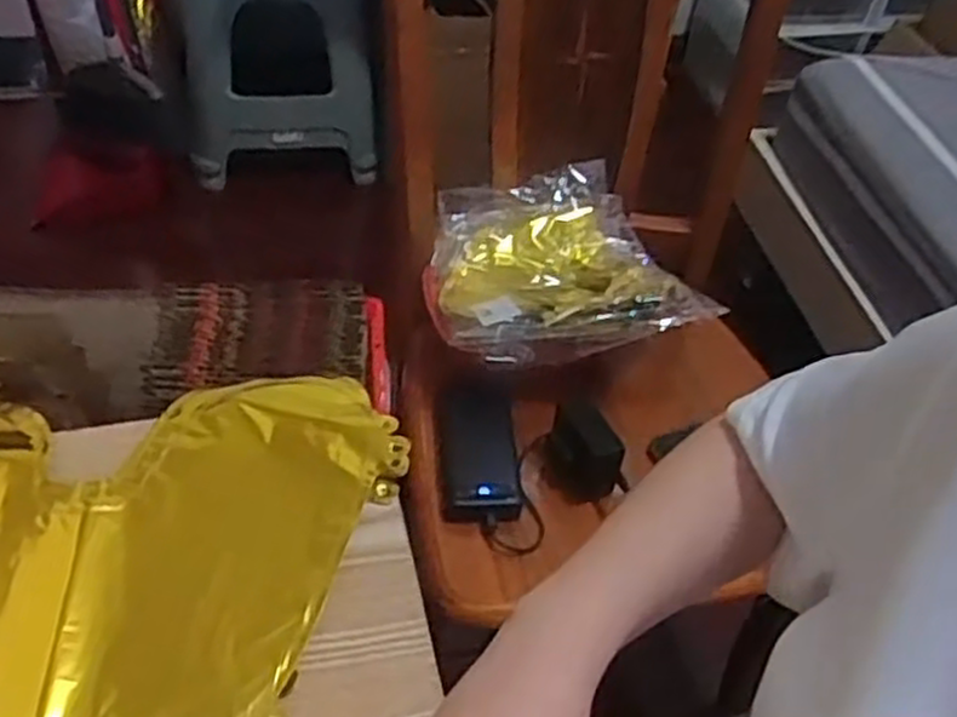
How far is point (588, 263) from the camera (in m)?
0.964
